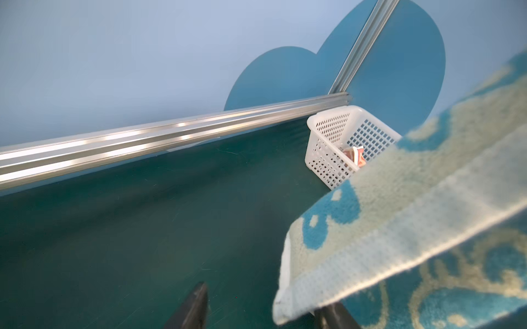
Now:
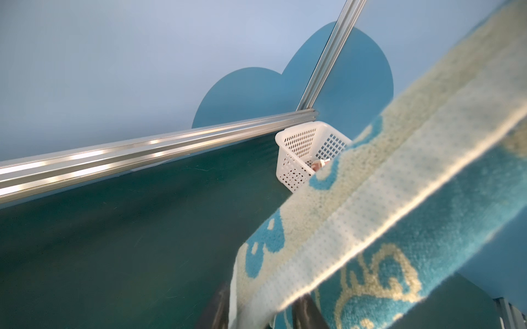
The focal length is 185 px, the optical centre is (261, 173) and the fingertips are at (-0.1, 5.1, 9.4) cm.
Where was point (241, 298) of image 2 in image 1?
[298, 267]
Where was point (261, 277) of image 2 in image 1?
[327, 249]
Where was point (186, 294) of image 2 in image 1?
[219, 268]
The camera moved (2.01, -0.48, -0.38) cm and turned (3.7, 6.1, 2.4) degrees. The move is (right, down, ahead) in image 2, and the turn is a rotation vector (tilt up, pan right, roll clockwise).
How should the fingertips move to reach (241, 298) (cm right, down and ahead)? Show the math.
In image 1: (298, 267)
Lens distortion: small
With the camera's turn undone = (298, 267) rotated by (-3.7, -6.1, -2.4) degrees = (283, 280)
Disparity in x = 283 - 241 = 42 px
Pixels from centre = 283 - 261 = 22 px
Depth = (focal length * move right - pixels from centre * move ahead) / disparity = (185 * 2.01 - 22 * (-0.38)) / 42 = (371.85 - (-8.36)) / 42 = 380.21 / 42 = 9.1 cm
Right of the camera ~ -1.0 cm
Down from the camera ~ 5.7 cm
Offset = (right, down, depth) - fingertips = (-1.0, 5.7, 9.1) - (-0.1, 5.1, 9.4) = (-0.9, 0.6, -0.3) cm
Is that point where the fingertips would close? yes
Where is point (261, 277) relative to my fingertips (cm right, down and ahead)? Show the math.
In image 1: (327, 249)
Lens distortion: small
With the camera's turn undone = (327, 249) rotated by (-3.7, -6.1, -2.4) degrees = (310, 258)
Disparity in x = 310 - 261 = 49 px
Pixels from centre = 310 - 261 = 49 px
Depth = (focal length * move right - pixels from centre * move ahead) / disparity = (185 * 2.01 - 49 * (-0.38)) / 49 = (371.85 - (-18.62)) / 49 = 390.47 / 49 = 8.0 cm
Right of the camera ~ 0.0 cm
Down from the camera ~ 4.2 cm
Offset = (right, down, depth) - fingertips = (0.0, 4.2, 8.0) - (-0.1, 5.1, 9.4) = (0.1, -0.9, -1.4) cm
Is that point where the fingertips would close? maybe
